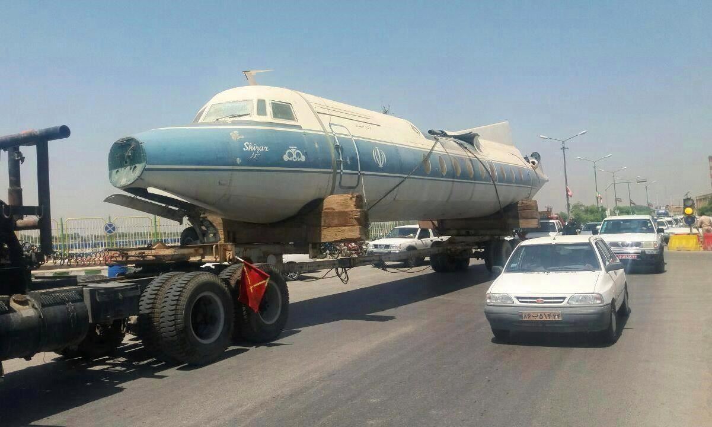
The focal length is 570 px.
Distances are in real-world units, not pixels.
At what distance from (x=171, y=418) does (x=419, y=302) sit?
8019 mm

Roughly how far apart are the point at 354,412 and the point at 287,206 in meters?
5.34

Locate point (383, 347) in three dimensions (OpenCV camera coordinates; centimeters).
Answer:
(39, 192, 816)

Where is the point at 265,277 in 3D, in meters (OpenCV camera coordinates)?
(-1.41, 0.99, 8.86)

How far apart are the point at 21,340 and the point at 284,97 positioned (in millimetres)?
6007

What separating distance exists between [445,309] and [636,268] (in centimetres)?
989

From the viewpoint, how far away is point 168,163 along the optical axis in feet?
27.2

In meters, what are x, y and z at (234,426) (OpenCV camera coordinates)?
(-1.09, 1.91, 5.10)

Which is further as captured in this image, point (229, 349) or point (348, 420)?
point (229, 349)

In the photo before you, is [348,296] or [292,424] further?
[348,296]

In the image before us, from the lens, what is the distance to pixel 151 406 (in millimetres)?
5816

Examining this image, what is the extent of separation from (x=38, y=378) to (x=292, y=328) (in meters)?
4.11

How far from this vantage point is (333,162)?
34.0 ft

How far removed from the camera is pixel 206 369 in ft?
24.2

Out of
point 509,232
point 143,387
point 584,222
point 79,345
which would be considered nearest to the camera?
point 143,387

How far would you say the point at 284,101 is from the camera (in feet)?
33.1

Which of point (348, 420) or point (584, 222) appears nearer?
point (348, 420)

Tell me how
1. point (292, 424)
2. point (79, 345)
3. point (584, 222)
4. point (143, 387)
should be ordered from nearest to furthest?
point (292, 424)
point (143, 387)
point (79, 345)
point (584, 222)

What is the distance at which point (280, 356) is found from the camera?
26.0 ft

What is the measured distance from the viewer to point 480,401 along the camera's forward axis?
18.3ft

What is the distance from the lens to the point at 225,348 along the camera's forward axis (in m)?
8.02

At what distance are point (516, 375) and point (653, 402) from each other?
1.48m

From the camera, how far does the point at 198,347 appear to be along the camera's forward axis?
294 inches
